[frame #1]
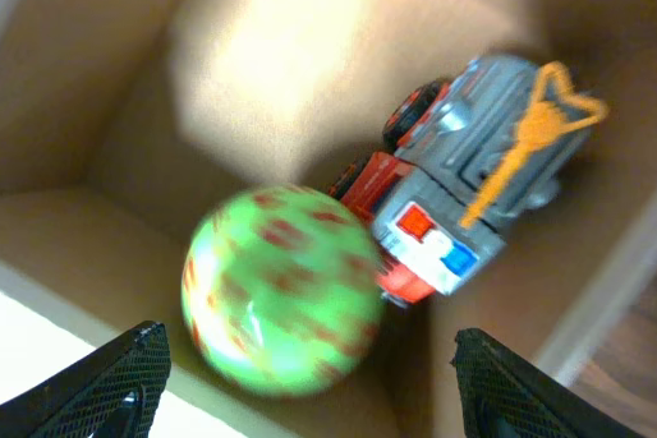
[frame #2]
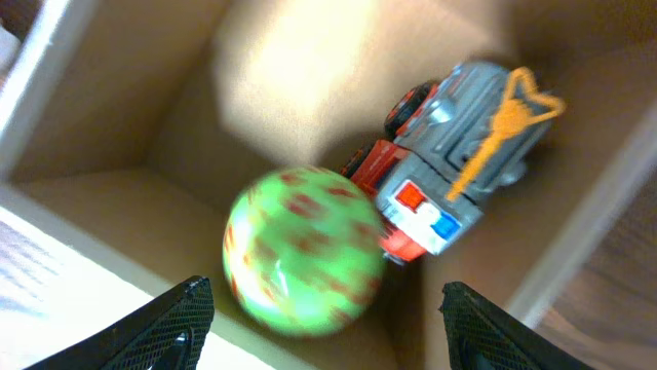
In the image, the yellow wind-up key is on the right.
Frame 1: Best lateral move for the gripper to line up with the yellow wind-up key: right.
